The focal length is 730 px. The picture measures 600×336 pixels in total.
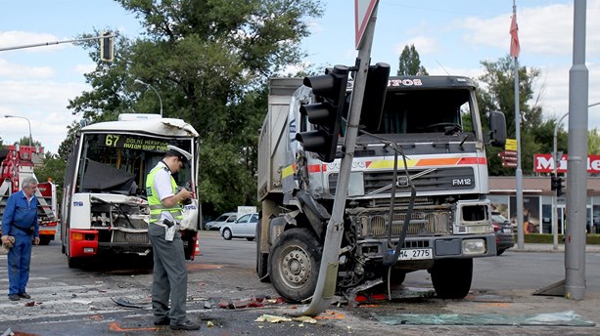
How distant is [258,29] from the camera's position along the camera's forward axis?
4854 centimetres

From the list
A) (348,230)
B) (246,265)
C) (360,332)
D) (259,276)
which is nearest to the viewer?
(360,332)

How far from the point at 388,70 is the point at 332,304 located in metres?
3.23

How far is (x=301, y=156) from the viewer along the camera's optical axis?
401 inches

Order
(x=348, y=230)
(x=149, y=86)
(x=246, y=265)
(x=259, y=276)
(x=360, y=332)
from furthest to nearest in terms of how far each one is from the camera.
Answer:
(x=149, y=86) → (x=246, y=265) → (x=259, y=276) → (x=348, y=230) → (x=360, y=332)

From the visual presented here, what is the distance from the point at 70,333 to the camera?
7.42 meters

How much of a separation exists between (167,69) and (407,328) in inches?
1539

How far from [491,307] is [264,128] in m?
6.82

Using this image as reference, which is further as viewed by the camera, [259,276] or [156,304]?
[259,276]

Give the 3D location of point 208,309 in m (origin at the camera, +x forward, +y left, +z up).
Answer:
(9.27, 1.15, -1.79)

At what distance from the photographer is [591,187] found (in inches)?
1933

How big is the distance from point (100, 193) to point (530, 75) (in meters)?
67.9

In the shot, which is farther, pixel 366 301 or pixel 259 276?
pixel 259 276

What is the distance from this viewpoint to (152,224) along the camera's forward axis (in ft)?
26.0

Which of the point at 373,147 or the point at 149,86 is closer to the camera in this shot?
the point at 373,147

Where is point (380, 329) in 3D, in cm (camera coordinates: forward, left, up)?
(782, -86, -173)

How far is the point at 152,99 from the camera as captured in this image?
45.1 meters

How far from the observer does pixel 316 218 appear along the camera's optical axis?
9.52 metres

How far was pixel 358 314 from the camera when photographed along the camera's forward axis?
887 centimetres

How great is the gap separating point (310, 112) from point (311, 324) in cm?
231

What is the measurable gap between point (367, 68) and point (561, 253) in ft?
72.5

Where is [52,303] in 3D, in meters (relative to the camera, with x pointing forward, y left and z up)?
(9.93, 3.36, -1.84)

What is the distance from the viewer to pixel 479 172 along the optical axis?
9.64 m
